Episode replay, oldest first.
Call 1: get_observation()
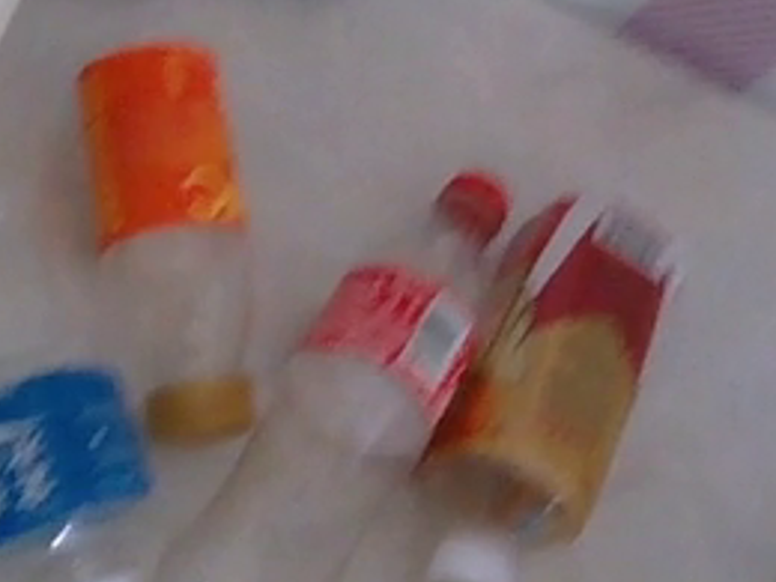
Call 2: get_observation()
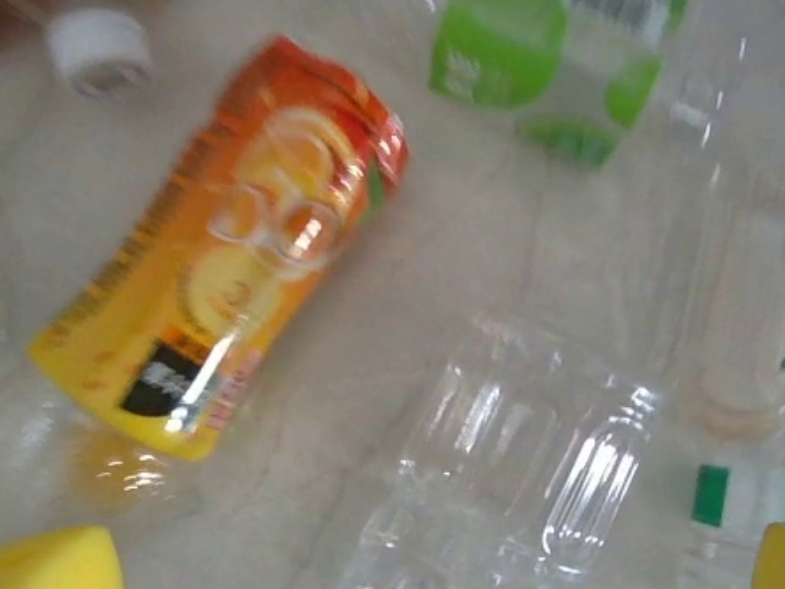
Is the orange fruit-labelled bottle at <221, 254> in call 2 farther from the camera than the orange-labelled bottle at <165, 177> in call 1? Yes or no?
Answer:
No.
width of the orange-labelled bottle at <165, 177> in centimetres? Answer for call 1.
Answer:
About 5.4 cm.
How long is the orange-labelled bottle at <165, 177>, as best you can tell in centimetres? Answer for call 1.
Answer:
About 15.0 cm.
